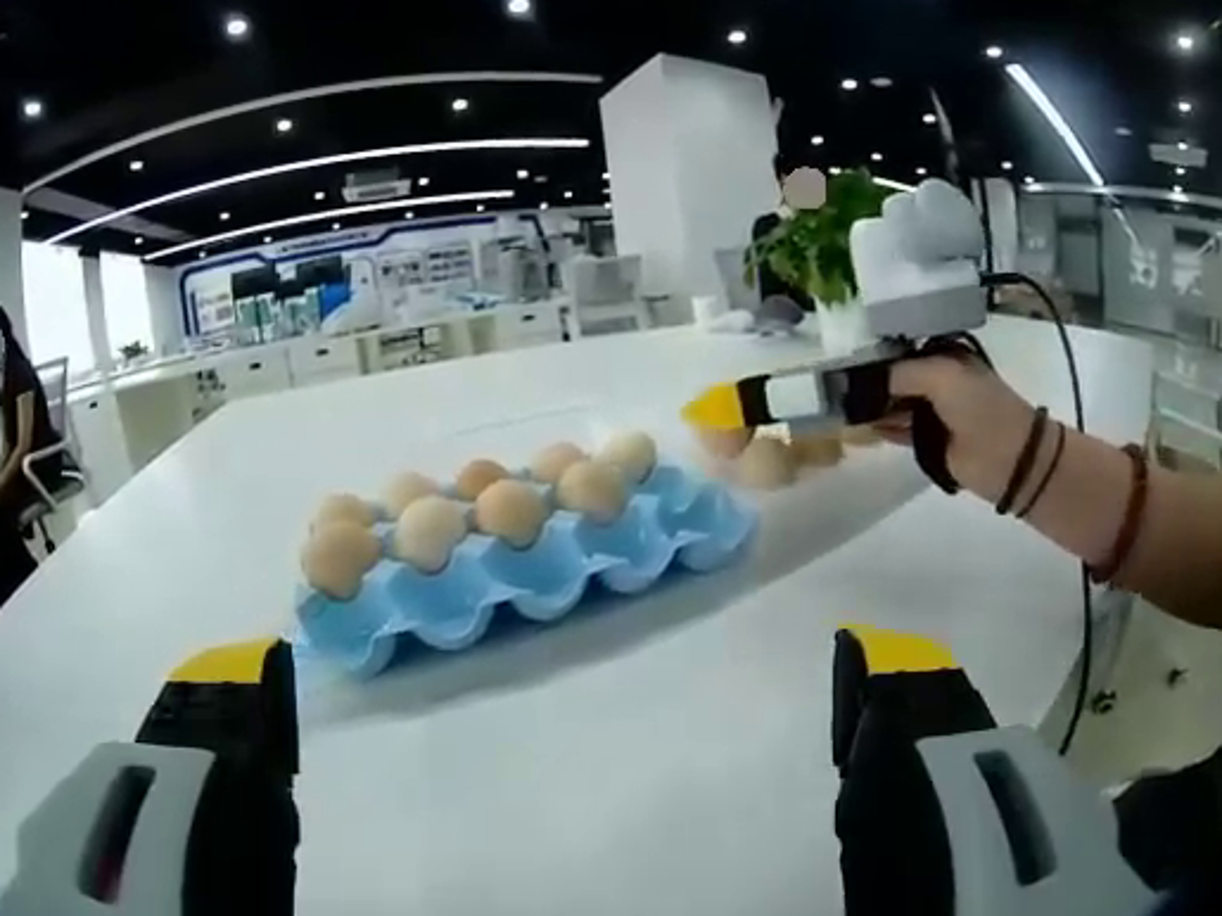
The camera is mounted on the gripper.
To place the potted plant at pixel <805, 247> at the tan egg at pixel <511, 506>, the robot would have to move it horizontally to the left in the image.
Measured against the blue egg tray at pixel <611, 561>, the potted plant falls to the right in the image.
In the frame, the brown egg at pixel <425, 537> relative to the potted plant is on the left.
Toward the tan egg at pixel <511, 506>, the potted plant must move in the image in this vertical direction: down.
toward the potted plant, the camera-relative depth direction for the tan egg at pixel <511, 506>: farther
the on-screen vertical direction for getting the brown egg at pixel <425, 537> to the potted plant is up
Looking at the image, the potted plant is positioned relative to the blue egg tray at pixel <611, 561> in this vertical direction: up.
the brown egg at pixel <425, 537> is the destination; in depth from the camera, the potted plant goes closer
